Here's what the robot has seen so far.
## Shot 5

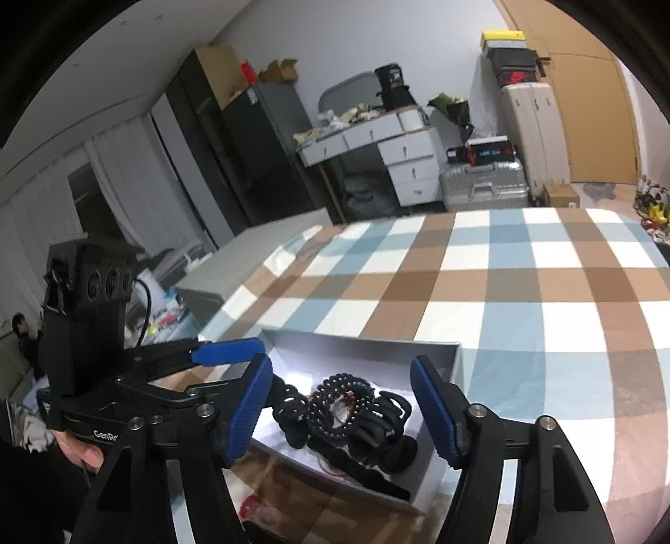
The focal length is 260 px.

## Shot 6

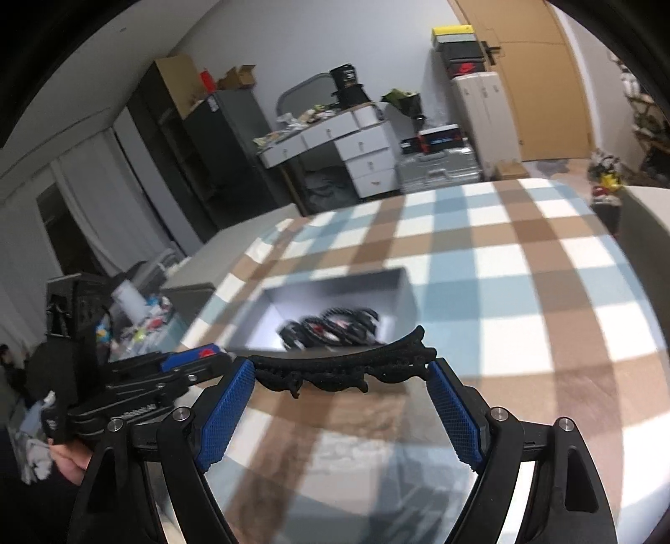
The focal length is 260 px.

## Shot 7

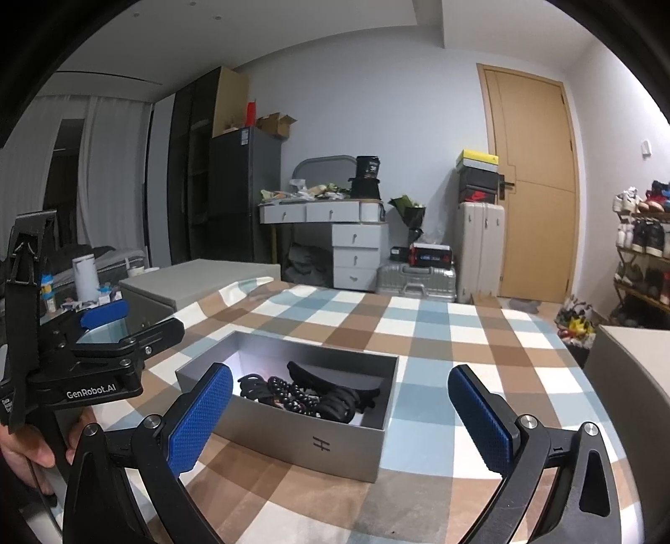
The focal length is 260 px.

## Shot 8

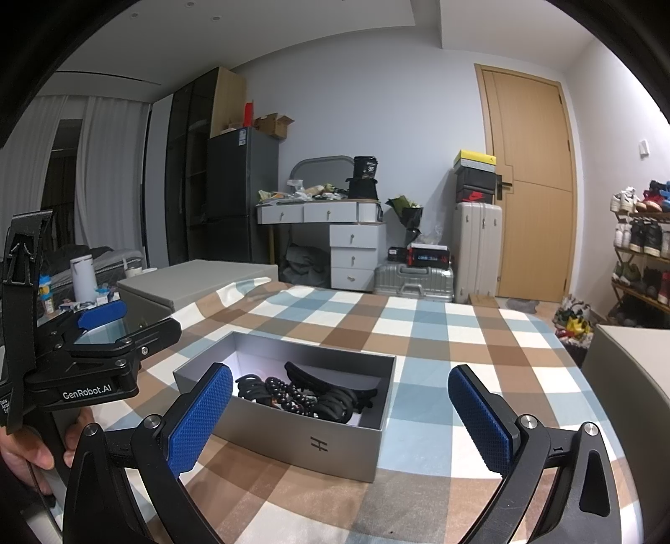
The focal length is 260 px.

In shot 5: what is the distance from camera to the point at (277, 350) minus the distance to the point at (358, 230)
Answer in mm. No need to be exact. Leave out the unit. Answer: -298
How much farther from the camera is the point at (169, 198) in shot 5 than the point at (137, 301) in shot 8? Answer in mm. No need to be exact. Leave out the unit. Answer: 2143
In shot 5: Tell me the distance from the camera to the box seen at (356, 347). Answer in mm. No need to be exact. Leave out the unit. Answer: 186
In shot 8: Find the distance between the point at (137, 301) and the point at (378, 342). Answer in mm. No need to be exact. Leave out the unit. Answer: 601
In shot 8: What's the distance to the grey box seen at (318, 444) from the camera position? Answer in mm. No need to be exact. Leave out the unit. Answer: 155
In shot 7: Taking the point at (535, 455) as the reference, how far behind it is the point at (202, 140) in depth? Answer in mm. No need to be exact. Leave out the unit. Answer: 1943
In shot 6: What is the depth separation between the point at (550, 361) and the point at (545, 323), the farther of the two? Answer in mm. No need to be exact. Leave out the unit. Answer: 27
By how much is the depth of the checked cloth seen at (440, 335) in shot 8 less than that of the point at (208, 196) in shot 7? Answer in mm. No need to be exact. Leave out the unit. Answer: 1622
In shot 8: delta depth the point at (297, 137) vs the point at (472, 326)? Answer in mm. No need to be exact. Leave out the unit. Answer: 1675
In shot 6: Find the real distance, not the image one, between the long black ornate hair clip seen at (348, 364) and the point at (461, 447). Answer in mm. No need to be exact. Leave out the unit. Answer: 62
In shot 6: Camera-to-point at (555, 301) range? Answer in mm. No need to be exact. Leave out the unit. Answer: 192
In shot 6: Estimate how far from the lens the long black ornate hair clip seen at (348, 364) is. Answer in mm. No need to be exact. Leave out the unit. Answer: 113
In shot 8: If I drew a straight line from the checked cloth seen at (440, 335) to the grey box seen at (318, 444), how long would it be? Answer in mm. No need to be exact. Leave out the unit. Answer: 306
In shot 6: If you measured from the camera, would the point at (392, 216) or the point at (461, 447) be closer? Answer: point at (461, 447)
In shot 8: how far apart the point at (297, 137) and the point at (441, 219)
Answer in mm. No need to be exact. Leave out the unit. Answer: 1514
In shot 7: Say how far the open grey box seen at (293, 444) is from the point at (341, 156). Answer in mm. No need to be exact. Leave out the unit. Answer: 2205
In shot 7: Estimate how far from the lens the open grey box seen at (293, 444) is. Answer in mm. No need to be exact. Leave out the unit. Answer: 163
